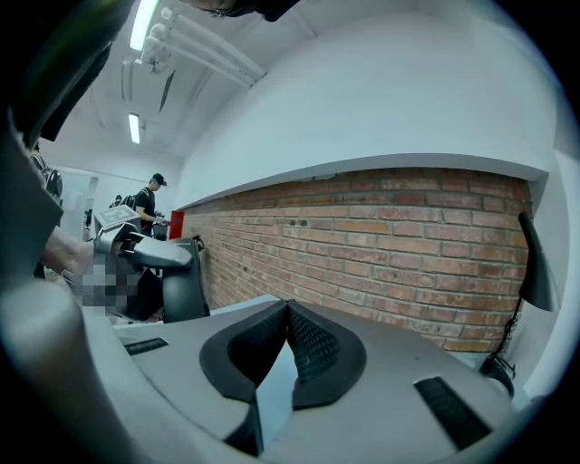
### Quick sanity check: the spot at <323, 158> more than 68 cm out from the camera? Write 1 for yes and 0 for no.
0

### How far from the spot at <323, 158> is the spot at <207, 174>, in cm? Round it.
140

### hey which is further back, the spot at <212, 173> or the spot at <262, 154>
spot at <212, 173>

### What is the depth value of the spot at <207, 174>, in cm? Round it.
134

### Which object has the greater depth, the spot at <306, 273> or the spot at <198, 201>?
spot at <198, 201>

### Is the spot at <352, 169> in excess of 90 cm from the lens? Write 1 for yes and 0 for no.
0

